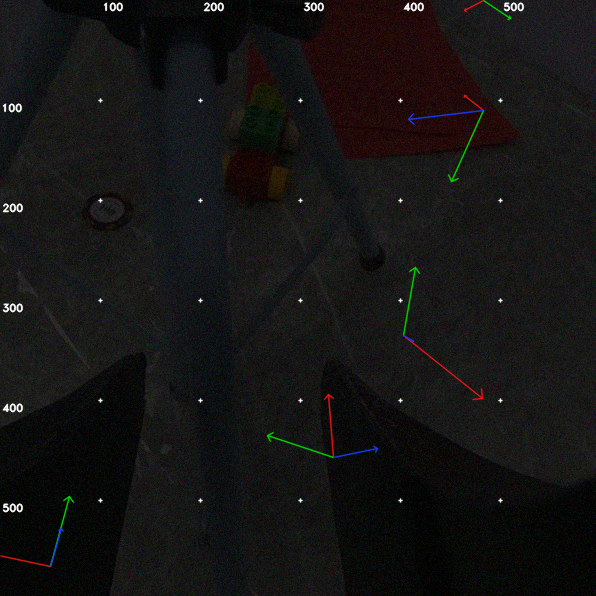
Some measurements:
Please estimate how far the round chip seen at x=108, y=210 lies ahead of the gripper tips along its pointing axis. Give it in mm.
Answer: 252
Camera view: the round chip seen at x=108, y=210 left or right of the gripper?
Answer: left
